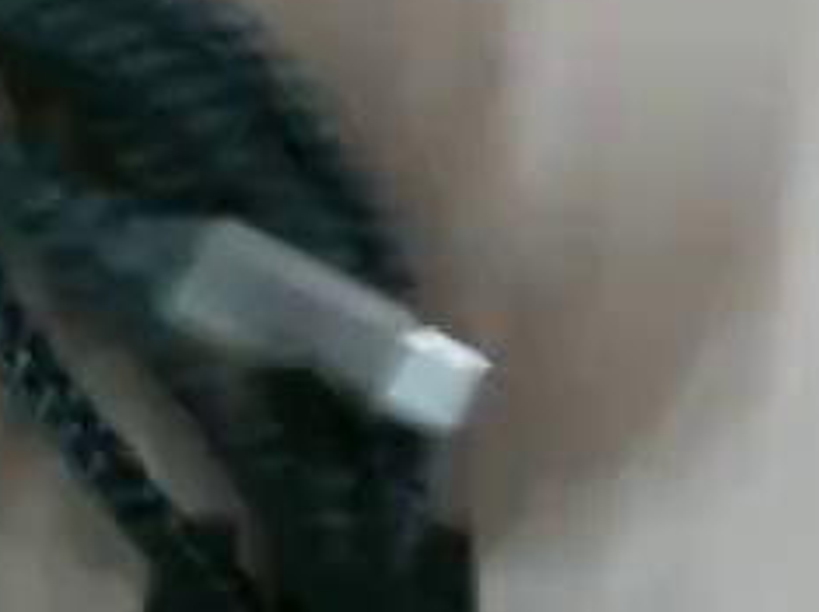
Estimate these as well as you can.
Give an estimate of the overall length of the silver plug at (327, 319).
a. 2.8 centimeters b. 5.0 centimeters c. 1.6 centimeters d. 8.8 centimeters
a.
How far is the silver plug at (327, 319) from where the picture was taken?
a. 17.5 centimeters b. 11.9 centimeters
b.
